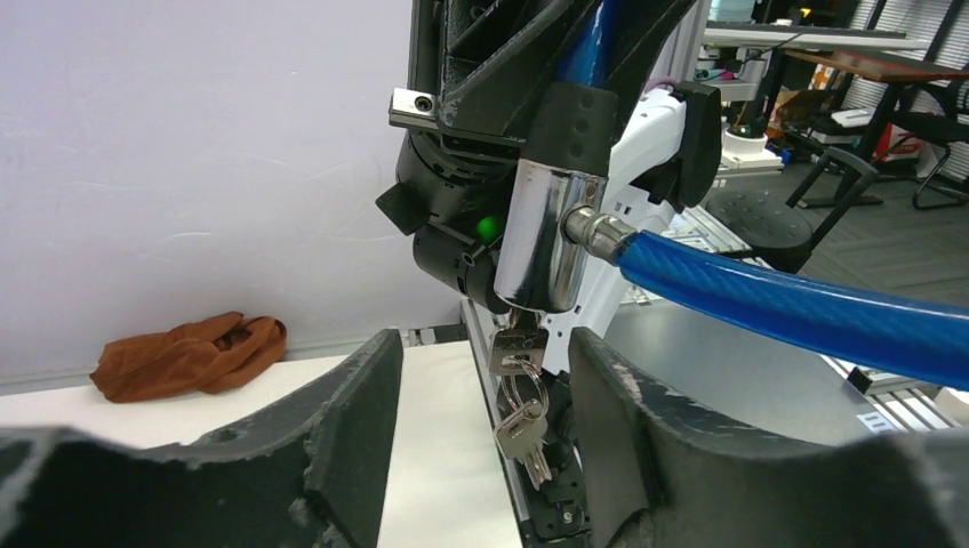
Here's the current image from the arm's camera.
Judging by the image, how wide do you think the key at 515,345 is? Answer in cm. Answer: 1.7 cm
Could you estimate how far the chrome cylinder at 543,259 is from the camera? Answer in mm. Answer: 134 mm
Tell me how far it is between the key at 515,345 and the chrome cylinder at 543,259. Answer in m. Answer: 0.031 m
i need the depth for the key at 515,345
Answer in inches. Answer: 5.9 in
